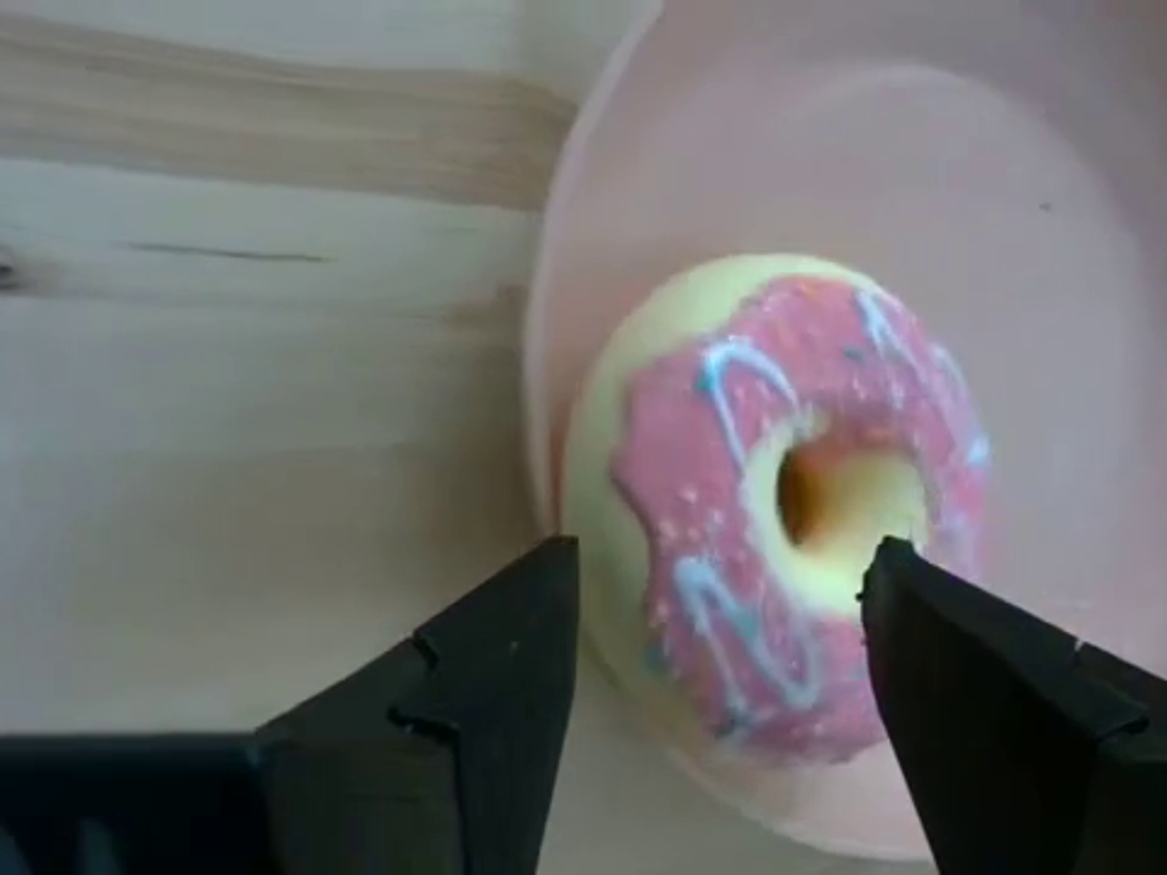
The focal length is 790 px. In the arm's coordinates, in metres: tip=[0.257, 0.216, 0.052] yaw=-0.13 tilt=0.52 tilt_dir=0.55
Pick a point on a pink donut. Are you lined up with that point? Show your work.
Pink donut: at (820, 365)
Where the gripper would land: (701, 569)
Offset right in the image ≈ 0.024 m
Offset up in the image ≈ 0.032 m
Image right, in the arm's axes = (cos(yaw), sin(yaw)) = (cos(-0.13), sin(-0.13)) = (0.992, -0.130)
Image up, in the arm's axes = (-sin(yaw), cos(yaw)) = (0.130, 0.992)
Move = offset right × image right + offset up × image up = 0.024 × (0.992, -0.130) + 0.032 × (0.130, 0.992) = (0.028, 0.029) m
Target = tip + move = (0.257, 0.216) + (0.028, 0.029) = (0.285, 0.245) m
Length of the move = √(0.028² + 0.029²) = 0.040 m
Lined up (within 0.02 m)? 0.040 ≥ 0.02, so no
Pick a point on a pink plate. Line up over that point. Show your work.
Pink plate: at (1022, 154)
Where the gripper would land: (701, 569)
Offset right in the image ≈ 0.097 m
Offset up in the image ≈ 0.084 m
Image right, in the arm's axes = (cos(yaw), sin(yaw)) = (cos(-0.13), sin(-0.13)) = (0.992, -0.130)
Image up, in the arm's axes = (-sin(yaw), cos(yaw)) = (0.130, 0.992)
Move = offset right × image right + offset up × image up = 0.097 × (0.992, -0.130) + 0.084 × (0.130, 0.992) = (0.107, 0.071) m
Target = tip + move = (0.257, 0.216) + (0.107, 0.071) = (0.364, 0.287) m
Length of the move = √(0.107² + 0.071²) = 0.128 m
Lined up before moving (within 0.02 m)? 0.128 ≥ 0.02, so no
